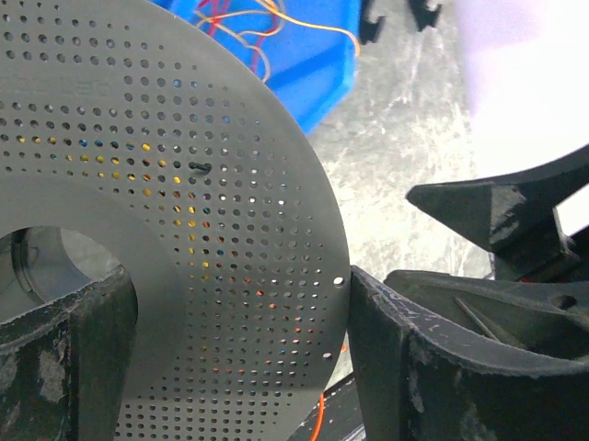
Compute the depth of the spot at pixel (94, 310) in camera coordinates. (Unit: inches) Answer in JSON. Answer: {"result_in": 3.8}
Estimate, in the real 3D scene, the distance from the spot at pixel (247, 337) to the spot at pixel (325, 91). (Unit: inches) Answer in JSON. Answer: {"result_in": 9.9}
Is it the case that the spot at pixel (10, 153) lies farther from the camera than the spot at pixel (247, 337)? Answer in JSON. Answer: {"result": false}
